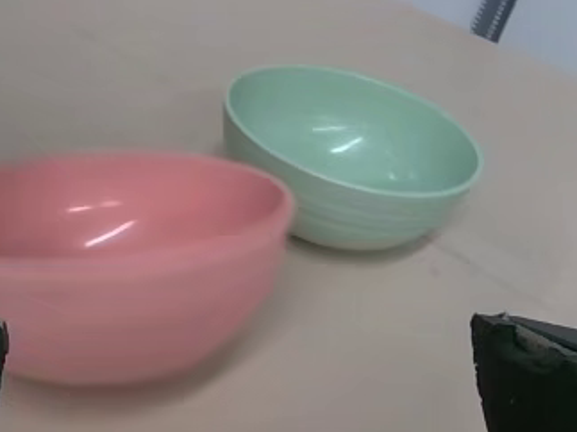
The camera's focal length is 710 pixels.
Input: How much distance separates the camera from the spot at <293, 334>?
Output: It's about 11.5 inches away.
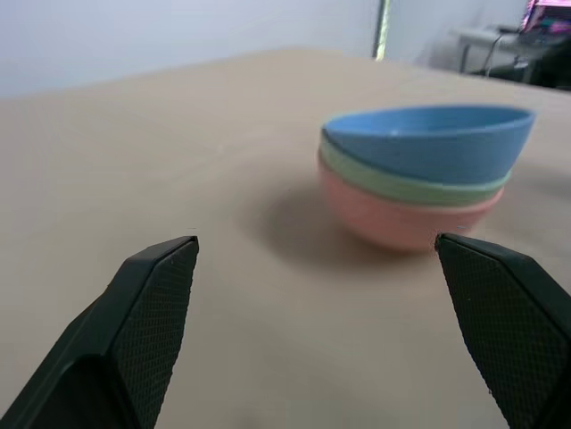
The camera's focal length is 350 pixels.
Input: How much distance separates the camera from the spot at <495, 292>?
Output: It's about 3.0 inches away.
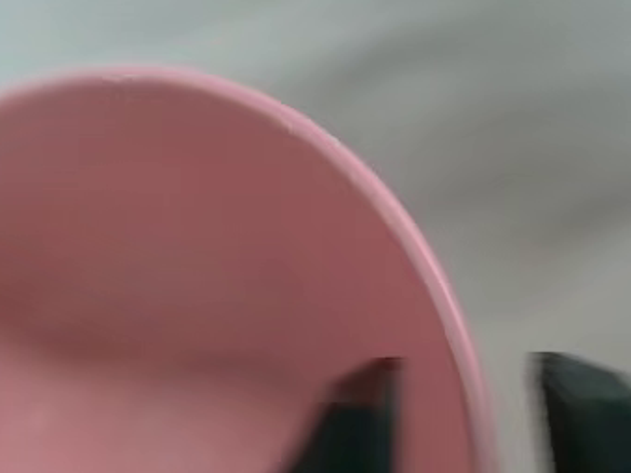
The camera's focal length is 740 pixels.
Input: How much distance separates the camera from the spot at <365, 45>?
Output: It's about 8.9 inches away.
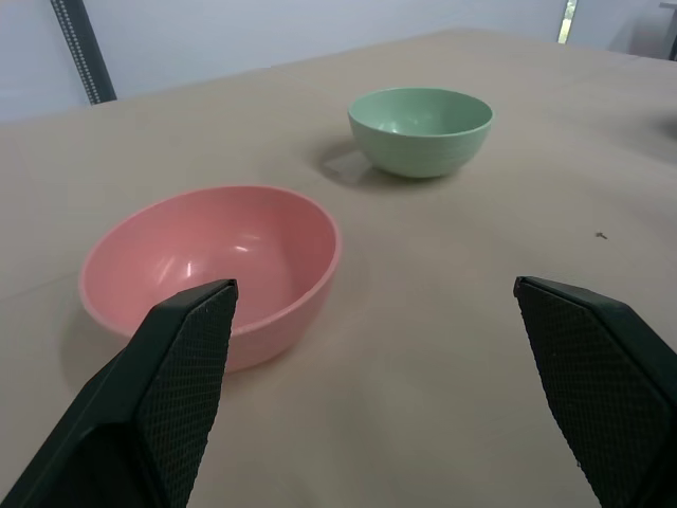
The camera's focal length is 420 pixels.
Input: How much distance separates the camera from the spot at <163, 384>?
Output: It's about 2.5 inches away.
